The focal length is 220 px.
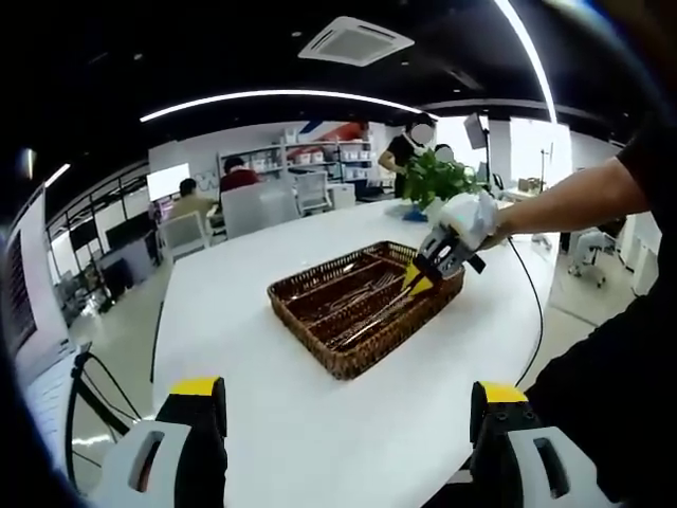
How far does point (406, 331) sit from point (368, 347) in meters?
0.083

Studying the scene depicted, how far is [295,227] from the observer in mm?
1079

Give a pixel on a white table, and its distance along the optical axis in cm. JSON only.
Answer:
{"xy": [264, 422], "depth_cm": 22.2}

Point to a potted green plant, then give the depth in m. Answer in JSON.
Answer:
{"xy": [436, 179], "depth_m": 0.767}

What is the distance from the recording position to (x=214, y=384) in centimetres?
8.3

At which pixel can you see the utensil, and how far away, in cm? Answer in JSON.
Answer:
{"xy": [383, 310], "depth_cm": 40.6}

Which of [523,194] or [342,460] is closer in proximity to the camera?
[342,460]

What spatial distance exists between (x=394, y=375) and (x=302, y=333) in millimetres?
151

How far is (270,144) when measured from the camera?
4049 millimetres

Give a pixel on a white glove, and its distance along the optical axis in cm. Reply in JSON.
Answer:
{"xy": [464, 217], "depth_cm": 26.7}

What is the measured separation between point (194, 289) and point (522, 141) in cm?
524.1

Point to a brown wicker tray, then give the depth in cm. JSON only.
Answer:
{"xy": [317, 344], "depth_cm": 28.7}

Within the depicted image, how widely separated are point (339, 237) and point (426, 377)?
2.175 ft

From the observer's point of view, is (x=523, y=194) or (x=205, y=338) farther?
(x=523, y=194)

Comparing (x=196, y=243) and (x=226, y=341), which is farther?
(x=196, y=243)

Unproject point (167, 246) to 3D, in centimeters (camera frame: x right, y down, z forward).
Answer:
(-169.4, -25.5, 153.5)

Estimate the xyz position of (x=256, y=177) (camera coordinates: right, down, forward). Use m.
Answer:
(-0.950, -0.965, 1.947)

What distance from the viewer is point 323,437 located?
8.13 inches

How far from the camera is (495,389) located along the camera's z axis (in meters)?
0.078

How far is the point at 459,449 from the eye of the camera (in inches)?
6.63

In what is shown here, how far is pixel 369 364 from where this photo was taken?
0.299 meters

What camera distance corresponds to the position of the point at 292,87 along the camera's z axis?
8.862ft
